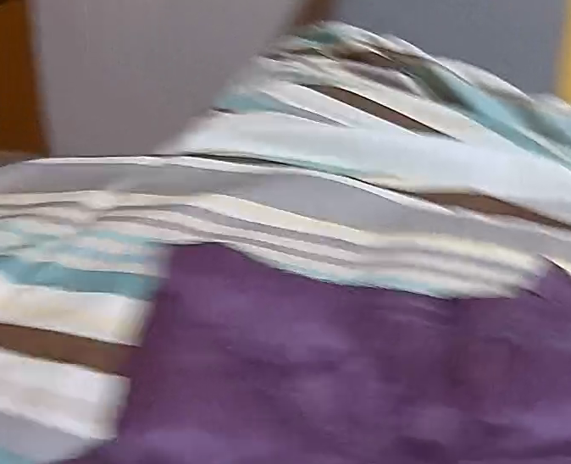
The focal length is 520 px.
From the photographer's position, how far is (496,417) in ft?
0.417

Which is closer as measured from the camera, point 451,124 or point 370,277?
point 370,277

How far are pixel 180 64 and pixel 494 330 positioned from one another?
1.266 m

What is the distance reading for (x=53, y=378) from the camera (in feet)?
0.680

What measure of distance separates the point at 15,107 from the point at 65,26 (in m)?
0.260

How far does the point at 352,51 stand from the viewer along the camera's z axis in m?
0.751

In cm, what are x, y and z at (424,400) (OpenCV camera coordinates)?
(3.8, 4.6, 13.4)

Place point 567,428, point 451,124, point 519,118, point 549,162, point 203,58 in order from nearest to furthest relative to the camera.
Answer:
point 567,428, point 549,162, point 451,124, point 519,118, point 203,58

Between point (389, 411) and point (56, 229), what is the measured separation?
0.258 meters

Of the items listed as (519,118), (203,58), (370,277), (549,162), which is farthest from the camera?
(203,58)

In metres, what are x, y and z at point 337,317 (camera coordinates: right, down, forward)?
(0.016, 0.026, 0.155)

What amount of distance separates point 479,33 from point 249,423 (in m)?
0.782

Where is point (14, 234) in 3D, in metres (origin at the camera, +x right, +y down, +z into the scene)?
(-0.179, -0.006, 0.313)

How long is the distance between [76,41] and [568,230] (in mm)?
1378

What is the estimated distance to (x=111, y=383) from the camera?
20.5 centimetres

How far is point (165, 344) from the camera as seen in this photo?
143 millimetres

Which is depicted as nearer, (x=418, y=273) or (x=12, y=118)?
(x=418, y=273)

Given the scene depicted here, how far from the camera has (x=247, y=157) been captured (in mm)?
432

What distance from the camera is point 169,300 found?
6.21 inches

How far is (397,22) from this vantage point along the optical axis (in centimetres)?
77.9

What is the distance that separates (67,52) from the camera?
4.428 ft

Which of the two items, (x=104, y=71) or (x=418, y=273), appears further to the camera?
(x=104, y=71)

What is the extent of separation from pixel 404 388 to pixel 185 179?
259mm
